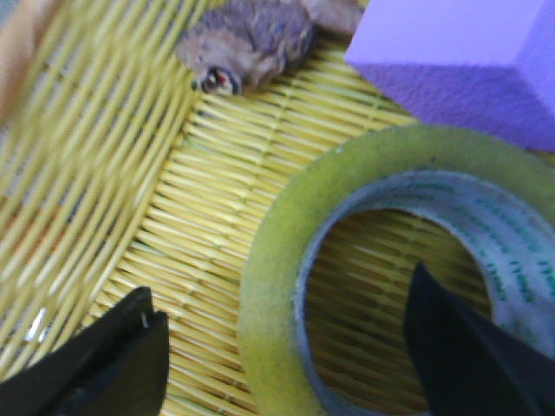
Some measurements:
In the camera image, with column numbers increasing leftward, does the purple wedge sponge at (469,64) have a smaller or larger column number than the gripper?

smaller

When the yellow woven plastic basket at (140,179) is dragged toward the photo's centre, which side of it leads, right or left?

right

